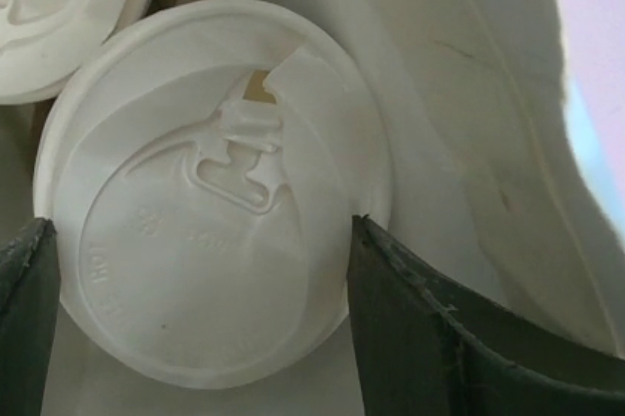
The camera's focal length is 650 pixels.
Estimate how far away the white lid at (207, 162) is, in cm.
15.0
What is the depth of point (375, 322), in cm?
12.0
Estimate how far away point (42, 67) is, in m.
0.17
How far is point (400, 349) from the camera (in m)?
0.10
